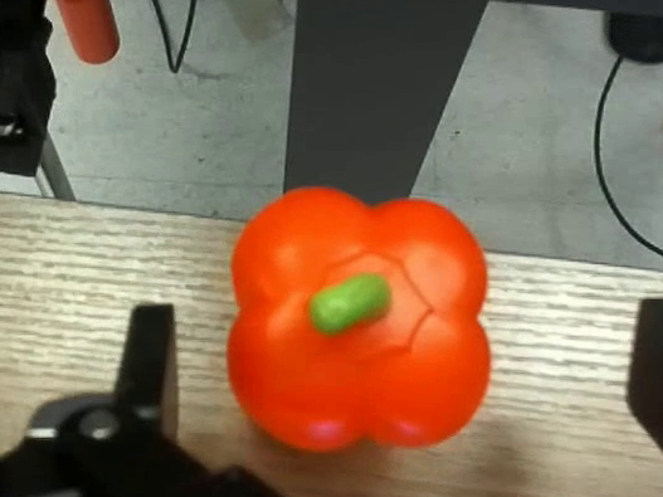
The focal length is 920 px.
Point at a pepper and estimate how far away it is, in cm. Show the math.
Location: (360, 350)
Edge pixels: (237, 318), (477, 318)
Size in the image = 477 - 237 = 240 px
Physical size ~ 4.1 cm
Depth = focal length * physical size / size in the image = 920 * 4.1 / 240 = 15.7 cm
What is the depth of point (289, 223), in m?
0.162
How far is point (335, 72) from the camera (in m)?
0.447
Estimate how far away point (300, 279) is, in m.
0.157
